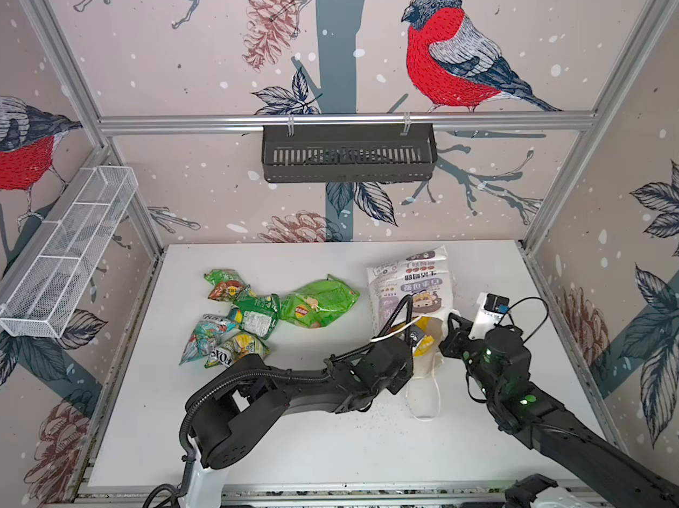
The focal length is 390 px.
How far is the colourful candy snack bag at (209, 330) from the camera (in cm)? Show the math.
Physical span: about 18.1 cm
Edges: (182, 355), (236, 304)
Span in the image = sqrt((236 - 182)^2 + (355 - 304)^2) = 74 px
Depth = focal length * physical span / span in the image = 390 * 18.1 / 74 = 95.4 cm
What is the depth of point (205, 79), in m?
0.90
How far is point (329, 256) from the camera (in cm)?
123.9
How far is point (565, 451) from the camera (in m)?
0.53
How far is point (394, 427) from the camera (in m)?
0.87
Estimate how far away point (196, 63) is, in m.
0.87
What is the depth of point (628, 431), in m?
0.88
